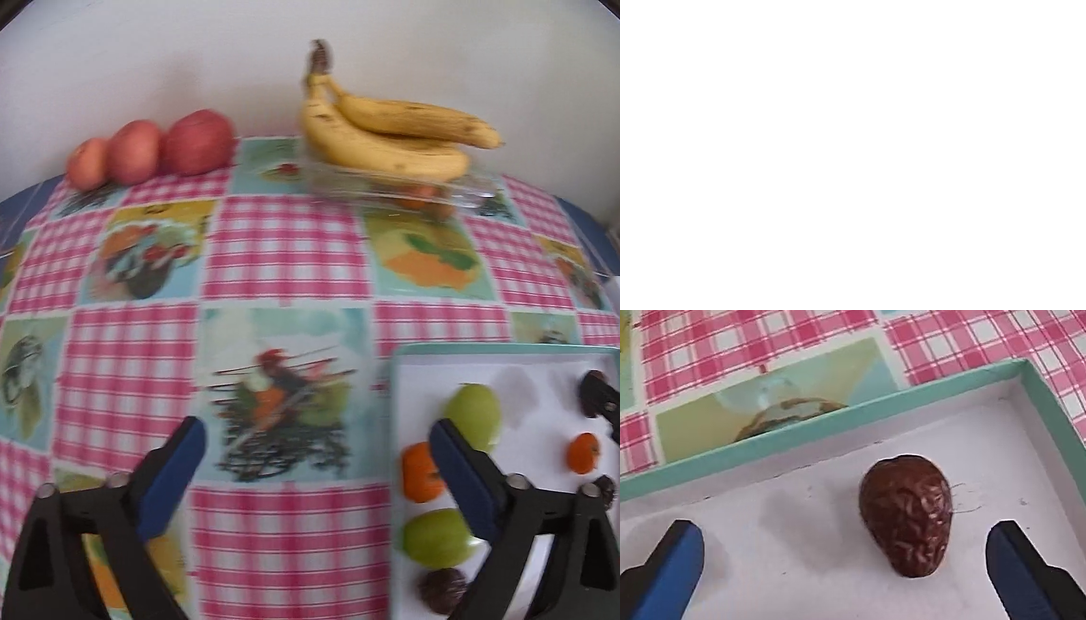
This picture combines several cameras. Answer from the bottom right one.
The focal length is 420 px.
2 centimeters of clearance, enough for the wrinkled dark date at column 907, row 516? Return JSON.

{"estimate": false}

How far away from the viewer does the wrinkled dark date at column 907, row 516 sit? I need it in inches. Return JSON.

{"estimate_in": 5.5}

